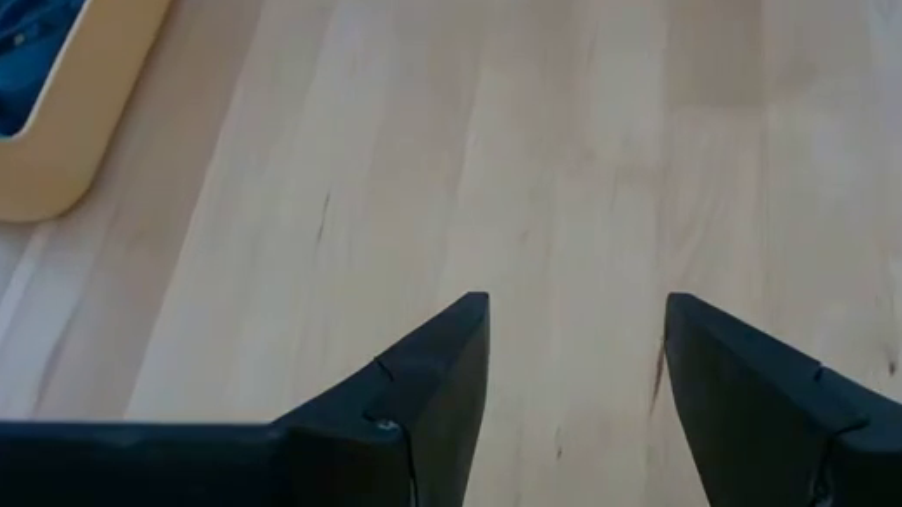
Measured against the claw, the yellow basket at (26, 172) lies left.
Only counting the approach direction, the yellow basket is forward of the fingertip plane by 160 mm.
